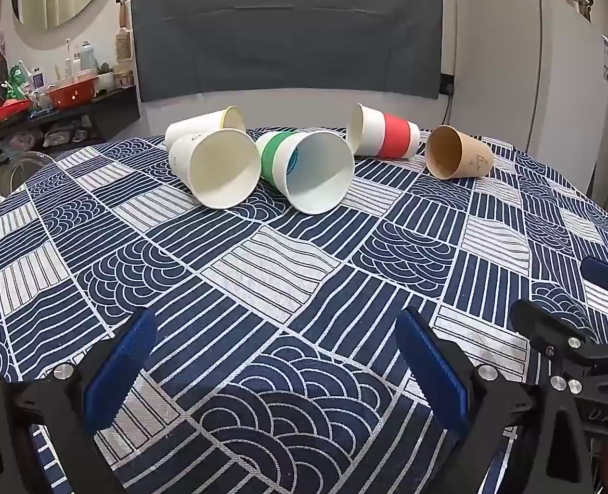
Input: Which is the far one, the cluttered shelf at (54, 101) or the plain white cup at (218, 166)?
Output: the cluttered shelf
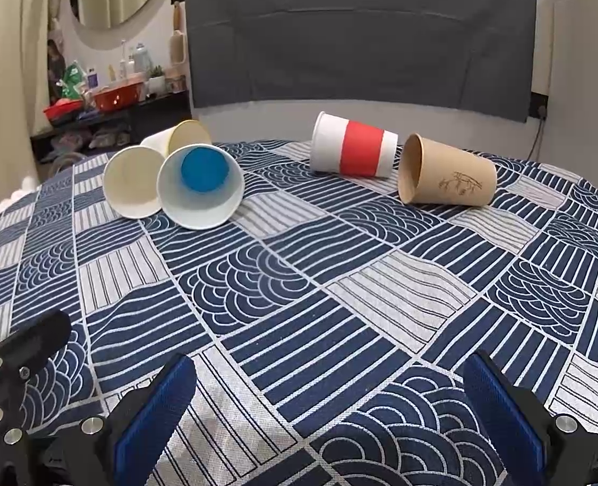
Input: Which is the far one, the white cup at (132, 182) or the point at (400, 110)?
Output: the point at (400, 110)
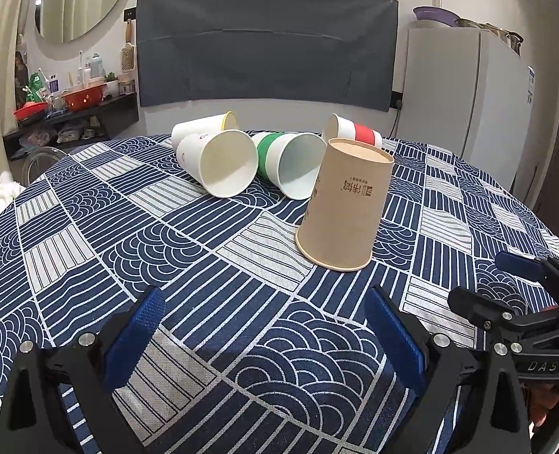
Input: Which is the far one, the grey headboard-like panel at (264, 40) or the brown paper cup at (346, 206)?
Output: the grey headboard-like panel
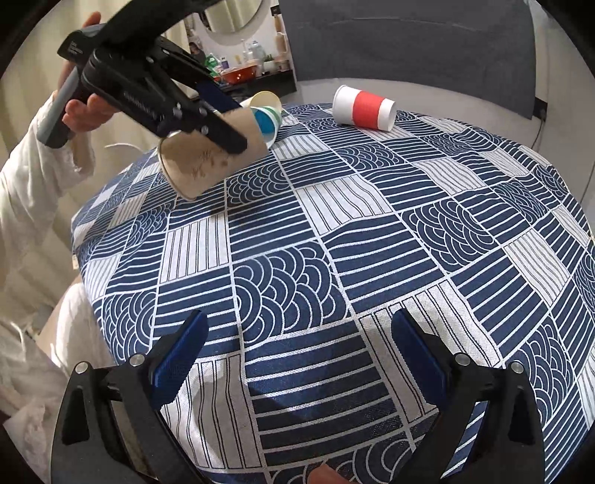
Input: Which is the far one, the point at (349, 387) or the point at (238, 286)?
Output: the point at (238, 286)
